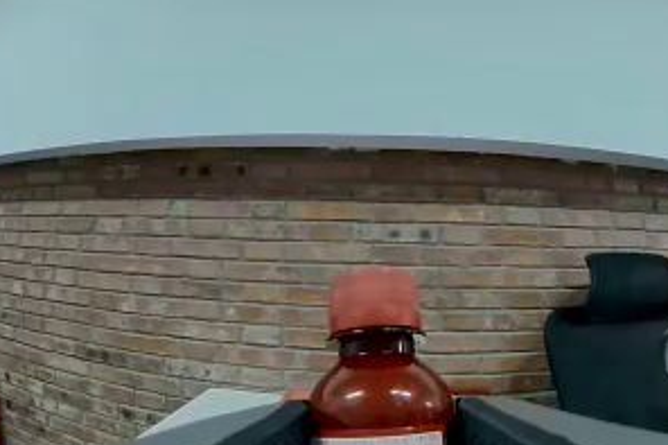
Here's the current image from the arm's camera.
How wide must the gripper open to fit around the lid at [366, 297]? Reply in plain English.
The lid at [366, 297]: about 1.4 centimeters.
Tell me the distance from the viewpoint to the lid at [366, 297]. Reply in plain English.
It's roughly 7.9 centimeters from the lens.
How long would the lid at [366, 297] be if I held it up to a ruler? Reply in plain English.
Estimated 2.1 centimeters.
